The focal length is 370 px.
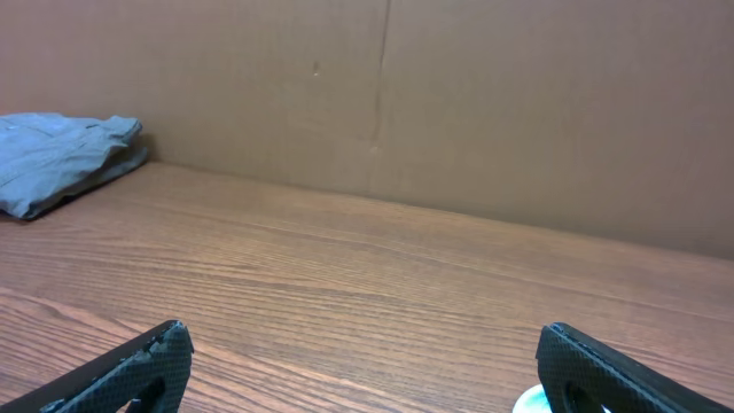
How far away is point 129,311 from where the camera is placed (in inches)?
14.10

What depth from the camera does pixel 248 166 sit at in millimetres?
686

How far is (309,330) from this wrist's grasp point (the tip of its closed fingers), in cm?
28.0

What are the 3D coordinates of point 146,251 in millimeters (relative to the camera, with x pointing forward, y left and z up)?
(451, 265, -57)

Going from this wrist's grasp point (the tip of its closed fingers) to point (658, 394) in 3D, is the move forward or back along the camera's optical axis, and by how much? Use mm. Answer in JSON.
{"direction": "back", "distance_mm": 36}

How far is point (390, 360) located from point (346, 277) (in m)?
0.128

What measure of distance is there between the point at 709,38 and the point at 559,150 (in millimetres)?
207

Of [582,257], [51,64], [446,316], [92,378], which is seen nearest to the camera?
[92,378]

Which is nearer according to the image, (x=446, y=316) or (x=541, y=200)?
(x=446, y=316)

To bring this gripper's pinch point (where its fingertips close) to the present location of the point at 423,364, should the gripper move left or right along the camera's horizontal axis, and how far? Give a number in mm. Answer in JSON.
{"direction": "right", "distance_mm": 54}

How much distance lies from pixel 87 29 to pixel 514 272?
2.595 ft

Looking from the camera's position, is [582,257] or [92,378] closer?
[92,378]

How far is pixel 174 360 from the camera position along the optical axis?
8.8 centimetres

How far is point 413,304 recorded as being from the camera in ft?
1.326

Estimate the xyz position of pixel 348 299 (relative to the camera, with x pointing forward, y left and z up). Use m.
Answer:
(0.402, 0.017, -0.103)

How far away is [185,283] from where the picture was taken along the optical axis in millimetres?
403

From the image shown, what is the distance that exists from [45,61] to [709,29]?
3.419 feet

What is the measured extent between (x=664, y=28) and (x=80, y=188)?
836 millimetres

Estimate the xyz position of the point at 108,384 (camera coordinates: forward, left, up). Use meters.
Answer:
(0.066, 0.046, -0.032)

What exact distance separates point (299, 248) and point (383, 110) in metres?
0.253

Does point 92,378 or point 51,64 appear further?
point 51,64

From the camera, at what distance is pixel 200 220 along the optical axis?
0.534 m

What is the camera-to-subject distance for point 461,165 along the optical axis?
59.6 cm

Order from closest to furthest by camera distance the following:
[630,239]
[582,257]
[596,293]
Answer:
[596,293]
[582,257]
[630,239]

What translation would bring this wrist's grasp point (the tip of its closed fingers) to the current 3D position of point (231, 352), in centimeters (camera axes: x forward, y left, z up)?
(22.9, 11.6, -9.4)

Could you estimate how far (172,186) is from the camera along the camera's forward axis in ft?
2.080

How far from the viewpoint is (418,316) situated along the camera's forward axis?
0.387m
